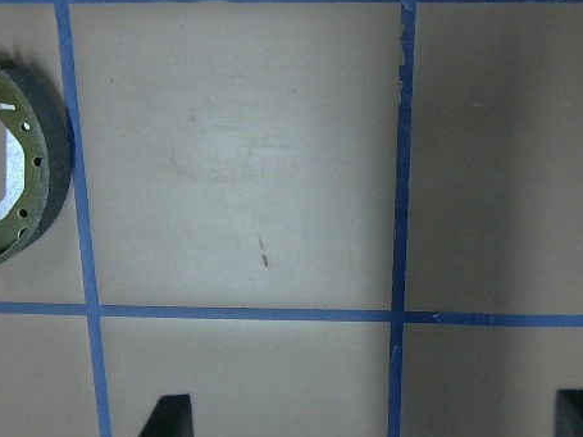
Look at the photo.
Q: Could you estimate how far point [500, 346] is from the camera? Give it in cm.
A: 46.2 centimetres
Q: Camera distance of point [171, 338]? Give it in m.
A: 0.487 metres
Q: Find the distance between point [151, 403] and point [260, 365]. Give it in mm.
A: 99 millimetres
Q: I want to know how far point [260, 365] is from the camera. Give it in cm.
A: 48.7 centimetres
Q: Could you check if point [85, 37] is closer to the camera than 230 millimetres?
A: No
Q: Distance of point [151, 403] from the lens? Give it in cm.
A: 50.7 centimetres
